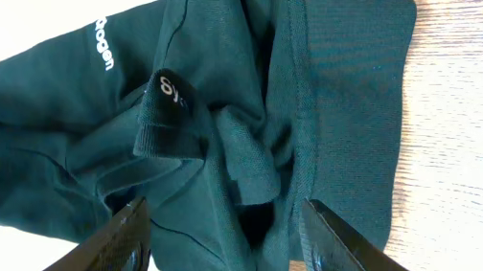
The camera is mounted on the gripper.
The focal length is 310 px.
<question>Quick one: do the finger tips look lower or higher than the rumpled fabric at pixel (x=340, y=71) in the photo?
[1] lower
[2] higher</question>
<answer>1</answer>
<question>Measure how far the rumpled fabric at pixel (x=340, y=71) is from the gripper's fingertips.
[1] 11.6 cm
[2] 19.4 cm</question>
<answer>1</answer>
